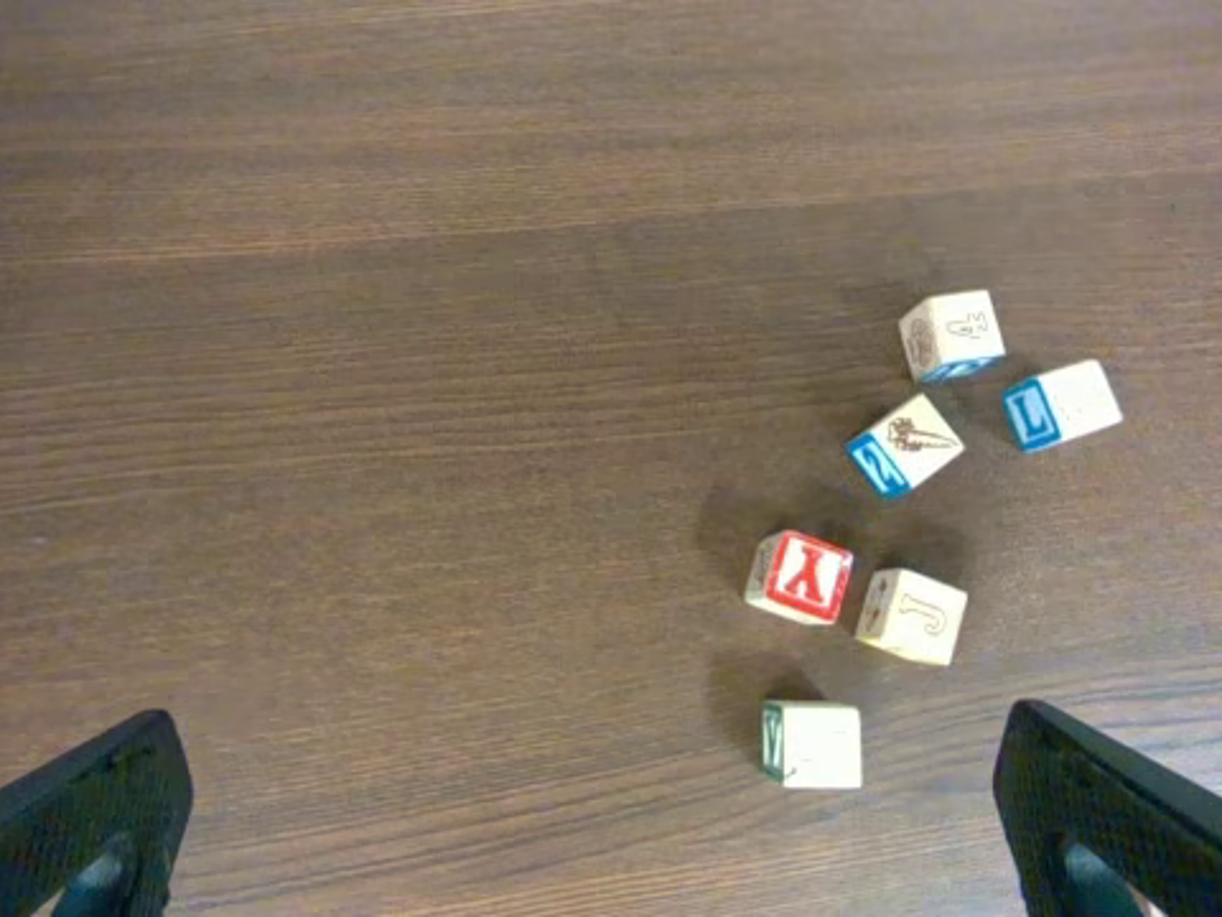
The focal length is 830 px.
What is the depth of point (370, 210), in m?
0.384
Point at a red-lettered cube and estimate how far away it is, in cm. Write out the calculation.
Position in the image: (803, 564)
Opposite edges: (753, 563), (843, 591)
Size in pixels = √((843 − 753)² + (591 − 563)²) = 94 px
Real size ≈ 3.7 cm
Distance = focal length × real size ÷ size in pixels = 830 × 3.7 ÷ 94 = 32.7 cm
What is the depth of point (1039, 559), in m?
0.374
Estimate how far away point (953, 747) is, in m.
0.352
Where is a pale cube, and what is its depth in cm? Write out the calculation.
Position in the image: (808, 727)
Opposite edges: (812, 701), (812, 788)
Size in pixels = 788 − 701 = 87 px
Real size ≈ 3.2 cm
Distance = focal length × real size ÷ size in pixels = 830 × 3.2 ÷ 87 = 30.5 cm
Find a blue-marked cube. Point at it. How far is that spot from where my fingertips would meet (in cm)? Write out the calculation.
Where the fingertips would meet: pixel (591, 753), depth ≈ 9.5 cm
Blue-marked cube: pixel (1062, 406), depth ≈ 35.6 cm
Ahead = object depth − fingertip depth = 35.6 − 9.5 = 26.1 cm
Right of the fingertips ≈ 20.1 cm
Down from the fingertips ≈ -5.7 cm
Distance = √(ahead² + right² + down²) = √(26.1² + 20.1² + (-5.7)²) = 33.4 cm
